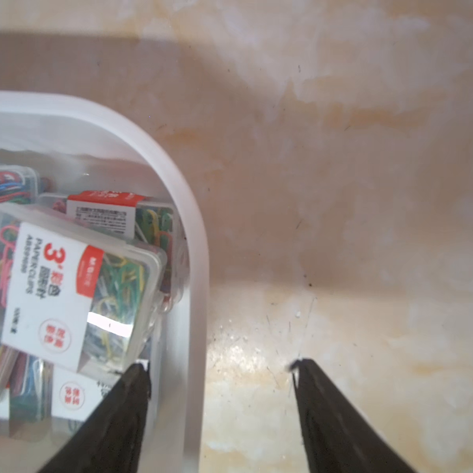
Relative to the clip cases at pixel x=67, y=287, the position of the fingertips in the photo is lower.
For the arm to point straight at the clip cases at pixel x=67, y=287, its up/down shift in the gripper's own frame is 1.0 inches up.
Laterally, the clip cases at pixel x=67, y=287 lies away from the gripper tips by 2.3 inches to the left.
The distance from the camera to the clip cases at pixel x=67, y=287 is 3.9 inches.
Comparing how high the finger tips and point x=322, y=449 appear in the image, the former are higher.
